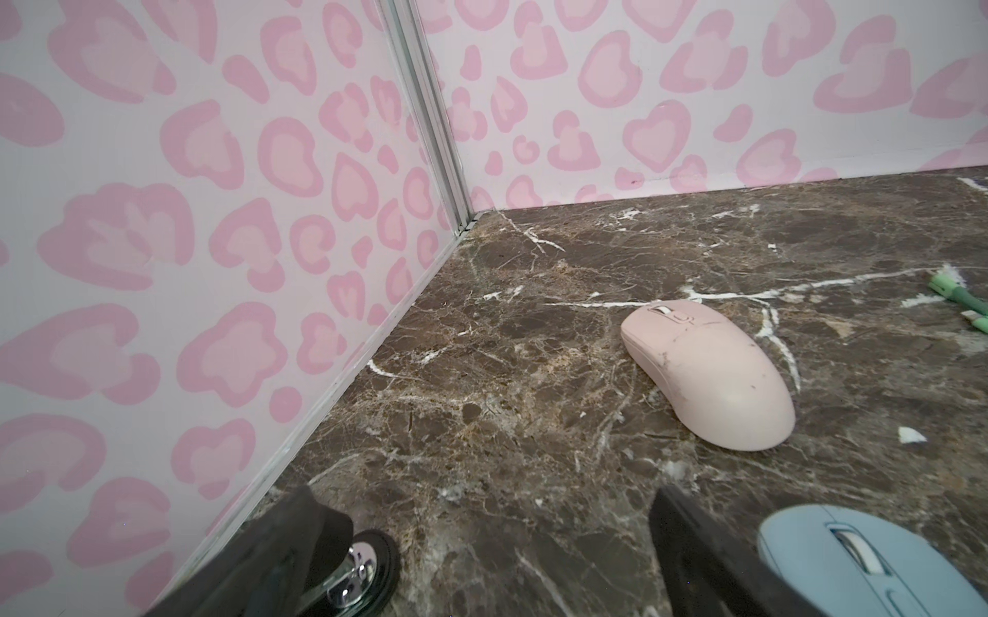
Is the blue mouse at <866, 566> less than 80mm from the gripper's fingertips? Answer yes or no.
no
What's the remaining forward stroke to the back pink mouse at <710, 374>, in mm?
94
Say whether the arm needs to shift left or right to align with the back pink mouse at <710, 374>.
right
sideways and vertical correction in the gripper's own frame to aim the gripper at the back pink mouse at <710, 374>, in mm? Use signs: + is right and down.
[127, 31]
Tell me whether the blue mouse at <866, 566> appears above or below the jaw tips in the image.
below
